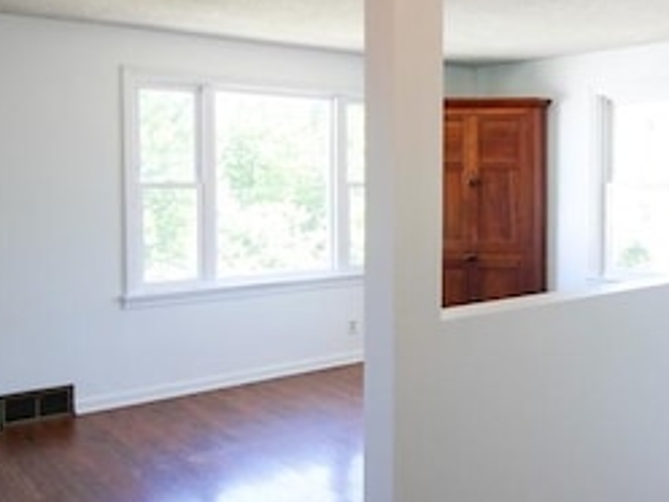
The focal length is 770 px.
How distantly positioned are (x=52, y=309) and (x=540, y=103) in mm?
3662

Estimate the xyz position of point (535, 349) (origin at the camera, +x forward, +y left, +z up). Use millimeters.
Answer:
(2058, -561, -271)

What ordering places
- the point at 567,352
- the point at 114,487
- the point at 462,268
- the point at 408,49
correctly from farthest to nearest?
the point at 462,268 → the point at 114,487 → the point at 567,352 → the point at 408,49

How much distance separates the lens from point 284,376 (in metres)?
5.80

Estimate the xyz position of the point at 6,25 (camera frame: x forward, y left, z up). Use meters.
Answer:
(4.81, 1.83, 1.31)

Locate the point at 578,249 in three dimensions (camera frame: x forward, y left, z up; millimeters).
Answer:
(5714, -1911, 12)

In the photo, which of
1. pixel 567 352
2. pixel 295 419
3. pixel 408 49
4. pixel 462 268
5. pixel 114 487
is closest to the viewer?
pixel 408 49

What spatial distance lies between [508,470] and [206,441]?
2803 millimetres

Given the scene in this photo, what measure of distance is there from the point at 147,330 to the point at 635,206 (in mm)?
3474

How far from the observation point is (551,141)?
19.3 ft

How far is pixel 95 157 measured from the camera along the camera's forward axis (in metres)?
5.11

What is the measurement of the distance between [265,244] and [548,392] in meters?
3.85

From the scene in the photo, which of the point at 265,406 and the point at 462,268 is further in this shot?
the point at 462,268

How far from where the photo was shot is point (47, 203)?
501 centimetres

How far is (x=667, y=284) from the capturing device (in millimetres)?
2380

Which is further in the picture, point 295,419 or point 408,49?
point 295,419

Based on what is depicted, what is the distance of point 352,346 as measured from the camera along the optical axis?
6.09 metres

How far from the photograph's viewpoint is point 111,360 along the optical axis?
17.2 ft

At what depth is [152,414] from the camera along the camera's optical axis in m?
5.08

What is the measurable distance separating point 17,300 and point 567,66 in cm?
411

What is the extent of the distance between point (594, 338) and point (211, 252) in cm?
368

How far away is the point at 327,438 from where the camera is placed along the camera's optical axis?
449cm

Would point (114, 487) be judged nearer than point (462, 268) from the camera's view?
Yes
